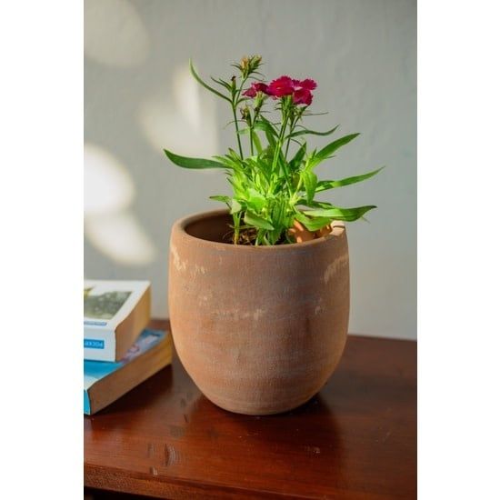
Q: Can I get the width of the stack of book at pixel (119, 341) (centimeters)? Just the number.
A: 12.5
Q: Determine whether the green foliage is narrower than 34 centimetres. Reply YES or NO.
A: YES.
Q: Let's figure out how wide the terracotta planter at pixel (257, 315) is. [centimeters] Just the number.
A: 18.9
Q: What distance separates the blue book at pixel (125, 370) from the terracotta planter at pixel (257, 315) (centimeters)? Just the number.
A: 19.8
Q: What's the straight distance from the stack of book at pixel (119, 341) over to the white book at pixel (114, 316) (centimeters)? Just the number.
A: 3.4
